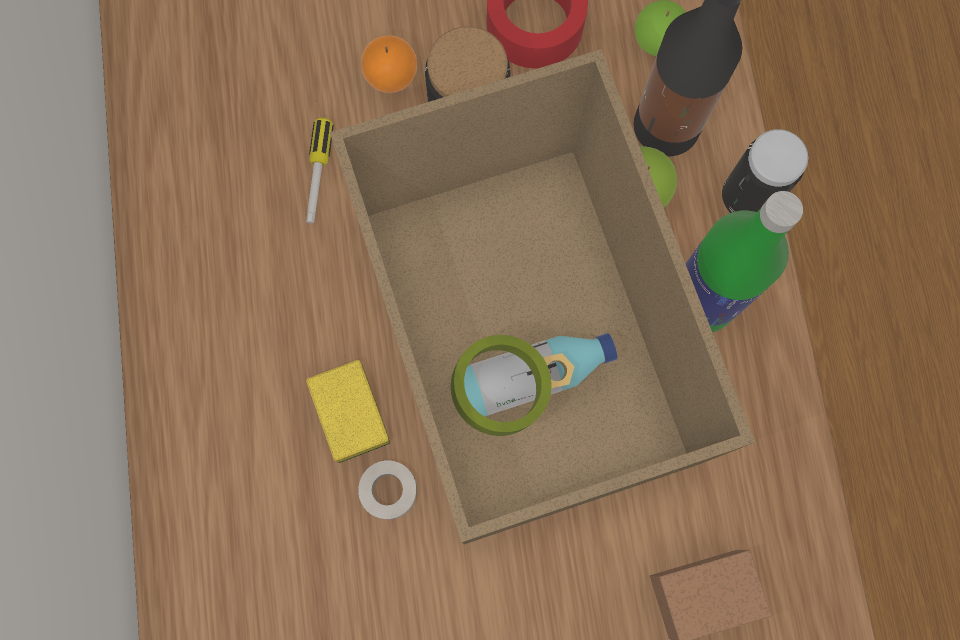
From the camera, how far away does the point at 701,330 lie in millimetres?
881

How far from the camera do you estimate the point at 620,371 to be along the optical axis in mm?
1093

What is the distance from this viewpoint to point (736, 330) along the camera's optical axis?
1.11m

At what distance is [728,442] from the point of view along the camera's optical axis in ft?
2.82

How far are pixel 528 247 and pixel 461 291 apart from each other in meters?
0.09

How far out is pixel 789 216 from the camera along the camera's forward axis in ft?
2.69

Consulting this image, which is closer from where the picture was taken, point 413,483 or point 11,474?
point 11,474

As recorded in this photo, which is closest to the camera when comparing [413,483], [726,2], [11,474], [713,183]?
[11,474]

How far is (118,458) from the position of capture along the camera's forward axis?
3.429ft

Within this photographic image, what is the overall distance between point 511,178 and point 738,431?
41.7cm

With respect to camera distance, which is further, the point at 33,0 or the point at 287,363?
the point at 287,363

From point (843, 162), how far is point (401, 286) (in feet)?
4.03

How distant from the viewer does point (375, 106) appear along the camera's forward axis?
1.16 metres

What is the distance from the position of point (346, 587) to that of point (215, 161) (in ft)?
1.61

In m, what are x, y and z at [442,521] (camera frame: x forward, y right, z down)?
(1.060, -0.039, 0.209)

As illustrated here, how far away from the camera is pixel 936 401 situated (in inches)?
74.81

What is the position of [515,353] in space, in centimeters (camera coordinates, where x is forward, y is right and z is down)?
(101.5, 3.5, 3.3)
